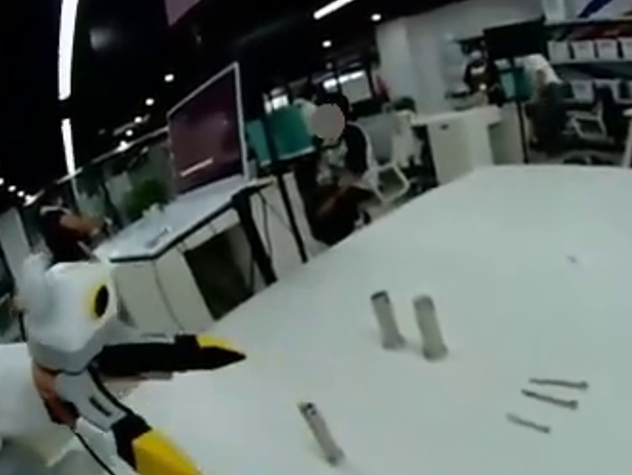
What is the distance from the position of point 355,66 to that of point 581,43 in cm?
328.1

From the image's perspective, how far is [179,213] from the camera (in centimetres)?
84.9

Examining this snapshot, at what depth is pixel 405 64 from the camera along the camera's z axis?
569.0 centimetres

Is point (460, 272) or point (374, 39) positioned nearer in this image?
point (460, 272)

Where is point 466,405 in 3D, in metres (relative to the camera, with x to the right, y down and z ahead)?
(0.126, 0.144, 0.310)

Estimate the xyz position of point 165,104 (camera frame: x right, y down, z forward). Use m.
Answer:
(-2.135, -1.823, 5.066)

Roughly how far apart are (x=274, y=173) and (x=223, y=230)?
18.89 inches

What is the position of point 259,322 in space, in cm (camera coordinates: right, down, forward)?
(-9.1, 12.6, 62.0)

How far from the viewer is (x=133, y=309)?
2.051 m

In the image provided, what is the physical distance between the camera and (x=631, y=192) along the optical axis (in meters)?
0.657

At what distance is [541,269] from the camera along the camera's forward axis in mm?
483

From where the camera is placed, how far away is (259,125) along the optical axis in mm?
2067

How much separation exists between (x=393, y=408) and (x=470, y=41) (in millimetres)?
6095

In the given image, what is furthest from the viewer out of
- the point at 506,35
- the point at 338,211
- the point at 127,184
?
the point at 127,184

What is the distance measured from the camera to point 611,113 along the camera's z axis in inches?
137.50

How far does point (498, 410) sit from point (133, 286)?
209.2 cm

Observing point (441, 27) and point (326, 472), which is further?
point (441, 27)

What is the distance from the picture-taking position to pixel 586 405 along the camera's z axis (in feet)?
0.822

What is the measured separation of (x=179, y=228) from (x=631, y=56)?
5.497m

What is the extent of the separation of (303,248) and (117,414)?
1971 mm

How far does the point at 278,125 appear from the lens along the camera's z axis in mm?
2026

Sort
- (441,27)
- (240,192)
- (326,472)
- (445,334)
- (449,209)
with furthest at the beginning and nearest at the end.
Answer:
1. (441,27)
2. (449,209)
3. (240,192)
4. (445,334)
5. (326,472)

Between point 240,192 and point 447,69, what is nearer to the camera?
point 240,192
